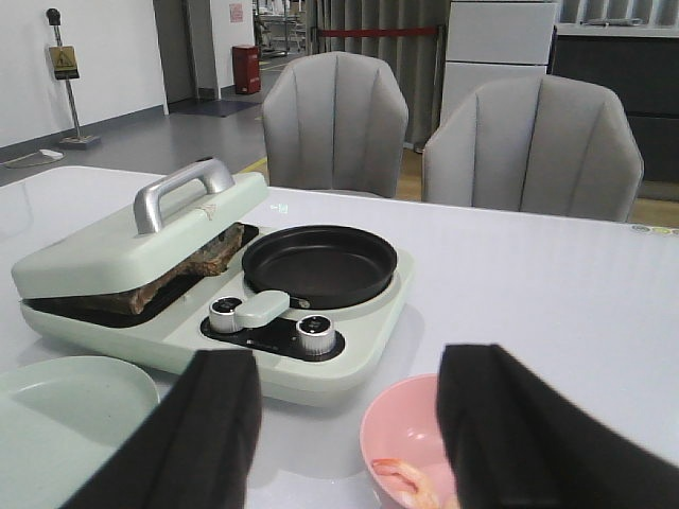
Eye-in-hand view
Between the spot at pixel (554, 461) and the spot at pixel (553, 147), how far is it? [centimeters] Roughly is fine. 129 centimeters
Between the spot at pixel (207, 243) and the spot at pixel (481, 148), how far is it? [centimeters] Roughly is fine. 92 centimeters
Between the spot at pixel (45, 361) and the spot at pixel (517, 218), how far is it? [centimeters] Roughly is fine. 69 centimeters
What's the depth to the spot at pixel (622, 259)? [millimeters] 725 millimeters
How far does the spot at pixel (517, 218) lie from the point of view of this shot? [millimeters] 854 millimeters
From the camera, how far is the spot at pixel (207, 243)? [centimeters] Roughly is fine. 56 centimeters
